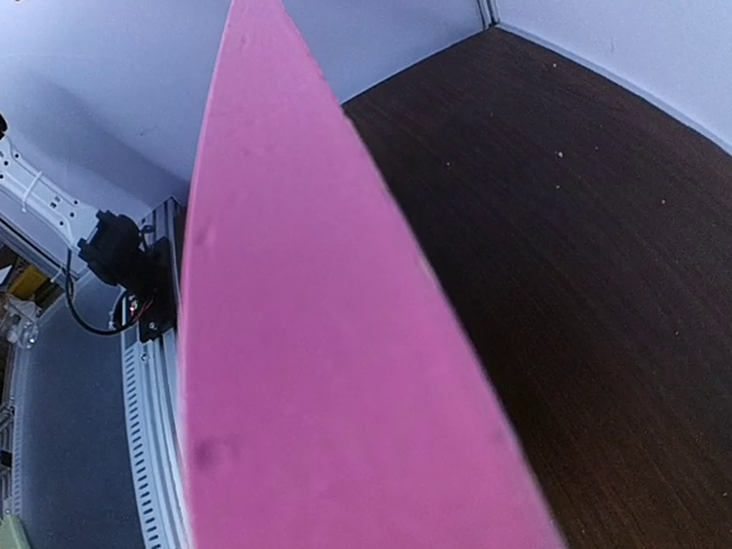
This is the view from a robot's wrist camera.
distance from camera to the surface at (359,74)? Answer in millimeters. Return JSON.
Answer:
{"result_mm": 732}
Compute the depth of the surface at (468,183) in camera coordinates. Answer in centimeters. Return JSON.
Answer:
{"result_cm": 47.4}
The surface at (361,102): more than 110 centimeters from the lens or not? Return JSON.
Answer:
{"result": false}
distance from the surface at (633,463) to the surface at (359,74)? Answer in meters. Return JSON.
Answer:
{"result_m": 0.741}
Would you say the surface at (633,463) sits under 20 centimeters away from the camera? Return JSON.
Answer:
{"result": false}
